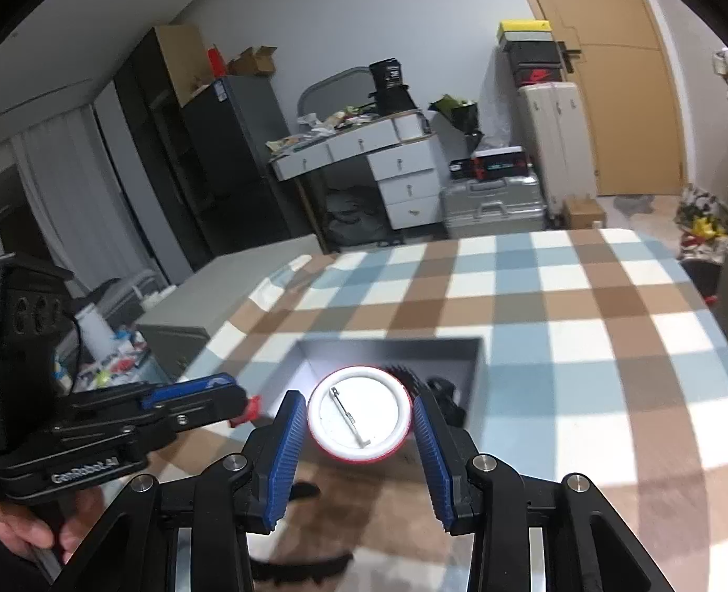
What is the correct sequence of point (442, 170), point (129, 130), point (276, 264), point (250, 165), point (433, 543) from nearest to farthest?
point (433, 543)
point (276, 264)
point (442, 170)
point (250, 165)
point (129, 130)

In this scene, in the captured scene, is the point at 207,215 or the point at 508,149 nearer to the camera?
the point at 508,149

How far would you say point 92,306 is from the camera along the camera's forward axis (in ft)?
3.046

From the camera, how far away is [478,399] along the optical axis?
7.87 inches

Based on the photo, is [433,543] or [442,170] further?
[442,170]

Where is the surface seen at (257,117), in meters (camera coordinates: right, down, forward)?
(-0.704, -1.200, 1.839)

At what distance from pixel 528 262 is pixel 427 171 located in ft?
4.317

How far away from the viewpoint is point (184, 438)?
32.4cm

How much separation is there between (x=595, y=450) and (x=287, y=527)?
241 mm

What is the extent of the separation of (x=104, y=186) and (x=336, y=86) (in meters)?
2.548

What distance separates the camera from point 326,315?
0.477m

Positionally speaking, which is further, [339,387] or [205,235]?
[205,235]

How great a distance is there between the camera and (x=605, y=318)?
0.898 ft

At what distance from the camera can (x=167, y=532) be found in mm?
54

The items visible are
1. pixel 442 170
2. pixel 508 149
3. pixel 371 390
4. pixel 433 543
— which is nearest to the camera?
pixel 371 390

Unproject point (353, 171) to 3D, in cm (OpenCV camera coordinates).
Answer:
(-7.1, -86.8, 213.1)

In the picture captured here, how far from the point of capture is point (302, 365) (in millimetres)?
318

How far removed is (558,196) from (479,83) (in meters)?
0.874

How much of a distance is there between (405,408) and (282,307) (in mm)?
469

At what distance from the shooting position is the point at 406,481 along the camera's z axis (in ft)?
0.685

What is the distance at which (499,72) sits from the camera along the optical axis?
1480 mm

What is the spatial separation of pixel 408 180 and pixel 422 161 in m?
0.131

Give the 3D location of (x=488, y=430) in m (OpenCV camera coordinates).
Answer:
(0.099, 0.104, 0.226)
